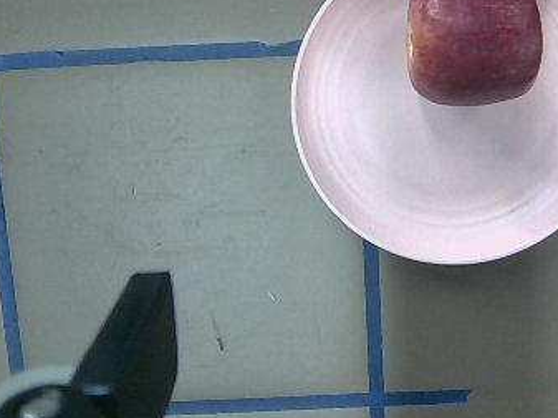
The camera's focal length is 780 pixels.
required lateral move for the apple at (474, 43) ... right
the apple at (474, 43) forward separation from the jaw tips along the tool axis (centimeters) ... 24.6
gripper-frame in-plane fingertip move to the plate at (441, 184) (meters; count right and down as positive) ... (+0.039, +0.079)
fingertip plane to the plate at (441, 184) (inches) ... 12.5
